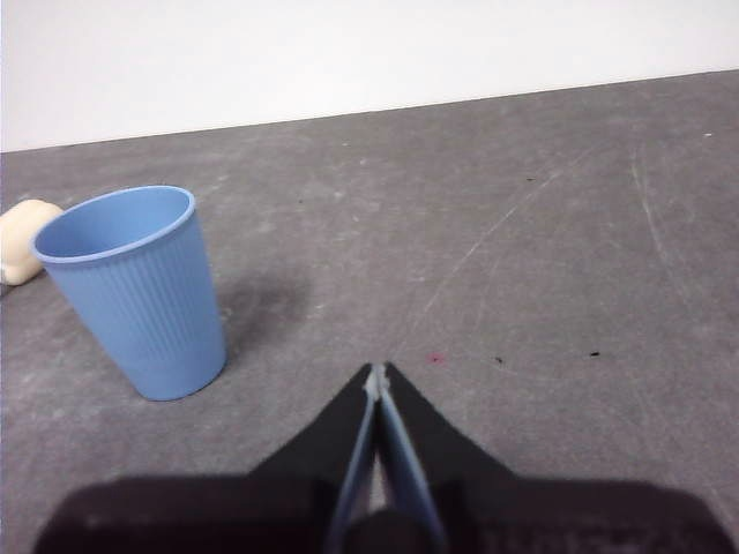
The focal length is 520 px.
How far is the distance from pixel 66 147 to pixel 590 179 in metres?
0.740

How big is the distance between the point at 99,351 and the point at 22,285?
0.154m

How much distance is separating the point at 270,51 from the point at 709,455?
2.170 feet

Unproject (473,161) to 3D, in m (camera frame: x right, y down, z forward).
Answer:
(0.099, -0.118, 0.538)

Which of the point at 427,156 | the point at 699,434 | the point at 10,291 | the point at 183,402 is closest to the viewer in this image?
the point at 699,434

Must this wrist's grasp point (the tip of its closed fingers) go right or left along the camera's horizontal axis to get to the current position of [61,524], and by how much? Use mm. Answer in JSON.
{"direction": "left", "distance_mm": 32}

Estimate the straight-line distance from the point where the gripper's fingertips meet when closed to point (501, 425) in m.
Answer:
0.148

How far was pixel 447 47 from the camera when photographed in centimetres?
67.5

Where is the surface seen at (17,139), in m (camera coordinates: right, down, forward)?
(-0.543, -0.206, 0.785)

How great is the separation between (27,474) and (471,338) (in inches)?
9.99

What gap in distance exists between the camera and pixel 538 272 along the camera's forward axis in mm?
360

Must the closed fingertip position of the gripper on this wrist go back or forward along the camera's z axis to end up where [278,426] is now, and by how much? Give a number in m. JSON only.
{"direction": "forward", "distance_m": 0.145}

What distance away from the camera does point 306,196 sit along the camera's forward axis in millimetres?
521

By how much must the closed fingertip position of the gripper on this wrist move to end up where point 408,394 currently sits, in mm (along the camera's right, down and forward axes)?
(6, -1, -24)

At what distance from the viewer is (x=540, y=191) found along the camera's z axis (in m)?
0.460

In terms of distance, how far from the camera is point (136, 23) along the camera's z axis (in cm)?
68.0

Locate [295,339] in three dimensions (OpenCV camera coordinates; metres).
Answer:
(-0.054, 0.042, 0.337)

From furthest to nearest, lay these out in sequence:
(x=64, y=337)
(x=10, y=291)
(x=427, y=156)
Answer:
(x=427, y=156) > (x=10, y=291) > (x=64, y=337)

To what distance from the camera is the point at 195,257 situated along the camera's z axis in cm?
27.8

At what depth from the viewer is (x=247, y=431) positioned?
27.9 centimetres

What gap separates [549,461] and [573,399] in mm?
40

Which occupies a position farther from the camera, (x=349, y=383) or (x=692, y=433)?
(x=692, y=433)

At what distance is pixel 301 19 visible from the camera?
0.666 metres

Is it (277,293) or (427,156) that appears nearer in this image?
(277,293)

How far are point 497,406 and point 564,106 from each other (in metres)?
0.485

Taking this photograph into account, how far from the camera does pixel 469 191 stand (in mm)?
480
